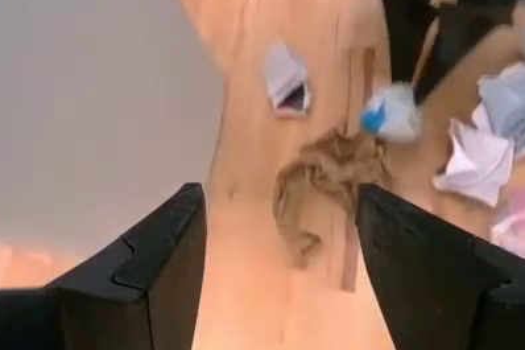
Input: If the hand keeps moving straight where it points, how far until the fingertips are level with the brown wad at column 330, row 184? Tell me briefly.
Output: Around 19.0 cm forward.
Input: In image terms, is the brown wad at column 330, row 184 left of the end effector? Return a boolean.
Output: False
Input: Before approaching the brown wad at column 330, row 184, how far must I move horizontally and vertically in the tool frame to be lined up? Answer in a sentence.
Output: Move the gripper 5.1 cm right and 9.3 cm down.
